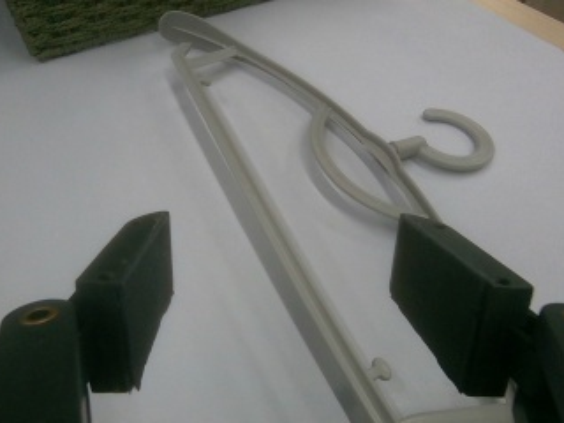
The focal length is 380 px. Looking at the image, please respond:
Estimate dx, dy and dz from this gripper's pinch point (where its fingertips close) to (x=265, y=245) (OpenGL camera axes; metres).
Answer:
(-0.009, -0.014, -0.113)

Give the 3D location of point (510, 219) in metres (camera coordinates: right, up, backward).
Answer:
(0.141, -0.005, -0.250)

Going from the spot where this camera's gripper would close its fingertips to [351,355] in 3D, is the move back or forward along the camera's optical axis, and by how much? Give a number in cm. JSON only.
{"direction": "forward", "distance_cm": 7.4}

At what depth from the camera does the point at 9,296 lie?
0.636 feet

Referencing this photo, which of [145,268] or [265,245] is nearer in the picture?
[145,268]

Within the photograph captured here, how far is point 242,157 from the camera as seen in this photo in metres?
0.266

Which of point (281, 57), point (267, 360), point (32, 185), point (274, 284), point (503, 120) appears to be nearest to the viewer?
point (267, 360)

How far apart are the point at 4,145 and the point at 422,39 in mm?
373

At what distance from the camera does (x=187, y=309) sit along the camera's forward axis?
0.650 feet

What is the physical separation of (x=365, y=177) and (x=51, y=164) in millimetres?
216

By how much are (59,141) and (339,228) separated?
208 mm

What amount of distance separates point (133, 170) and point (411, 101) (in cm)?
22.3

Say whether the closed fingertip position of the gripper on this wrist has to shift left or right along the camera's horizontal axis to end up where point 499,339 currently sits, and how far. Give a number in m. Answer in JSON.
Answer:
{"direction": "right", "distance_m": 0.041}

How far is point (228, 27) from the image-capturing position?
37.2 centimetres

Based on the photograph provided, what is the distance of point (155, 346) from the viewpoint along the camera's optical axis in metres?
0.185

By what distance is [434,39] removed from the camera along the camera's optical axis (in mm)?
380

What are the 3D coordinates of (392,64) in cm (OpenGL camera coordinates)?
(9.7, 13.1, -34.9)

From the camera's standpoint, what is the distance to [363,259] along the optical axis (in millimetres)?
224

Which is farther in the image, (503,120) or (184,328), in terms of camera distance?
(503,120)

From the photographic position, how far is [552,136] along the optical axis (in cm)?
30.2

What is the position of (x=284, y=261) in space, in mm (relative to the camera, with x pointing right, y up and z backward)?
(1, -28, -218)

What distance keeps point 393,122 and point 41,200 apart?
25.6 cm

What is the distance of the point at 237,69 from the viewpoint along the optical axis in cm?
32.9

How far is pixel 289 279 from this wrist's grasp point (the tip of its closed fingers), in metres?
0.106

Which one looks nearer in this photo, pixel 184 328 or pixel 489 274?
pixel 489 274

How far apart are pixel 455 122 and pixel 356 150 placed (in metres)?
0.083

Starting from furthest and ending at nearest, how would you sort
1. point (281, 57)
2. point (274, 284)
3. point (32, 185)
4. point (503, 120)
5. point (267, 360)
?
point (281, 57) > point (503, 120) > point (32, 185) > point (274, 284) > point (267, 360)
